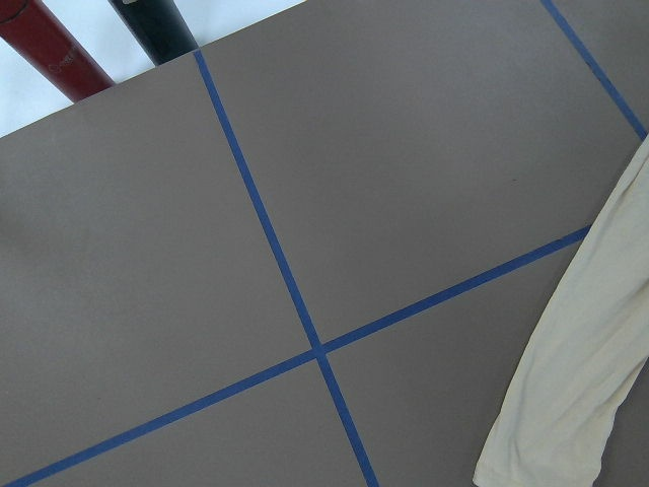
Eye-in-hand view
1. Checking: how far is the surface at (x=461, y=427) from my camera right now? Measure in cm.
44.0 cm
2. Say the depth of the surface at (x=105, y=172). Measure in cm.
55.7 cm
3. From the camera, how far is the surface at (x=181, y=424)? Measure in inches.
18.5 in
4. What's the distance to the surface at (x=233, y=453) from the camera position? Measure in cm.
45.7 cm
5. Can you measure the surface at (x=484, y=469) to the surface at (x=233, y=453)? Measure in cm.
23.3 cm
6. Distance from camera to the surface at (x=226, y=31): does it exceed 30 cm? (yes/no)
Yes
